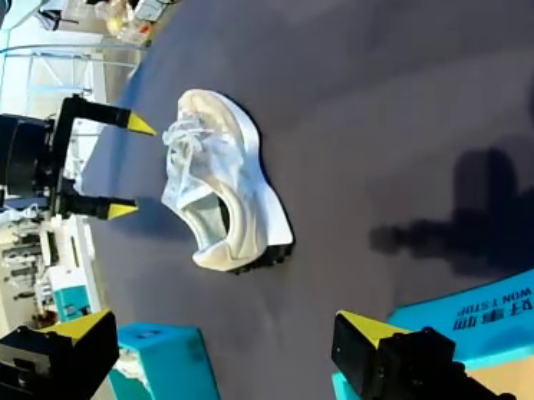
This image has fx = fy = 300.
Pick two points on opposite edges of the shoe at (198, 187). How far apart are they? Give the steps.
Actual size ≈ 13.6 cm
Opposite edges: (163, 200), (260, 167)
Size in pixels = sqrt((260 - 163)^2 + (200 - 167)^2) = 102 px
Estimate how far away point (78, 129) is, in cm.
350.4
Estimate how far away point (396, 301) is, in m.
0.28
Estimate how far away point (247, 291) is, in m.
0.46
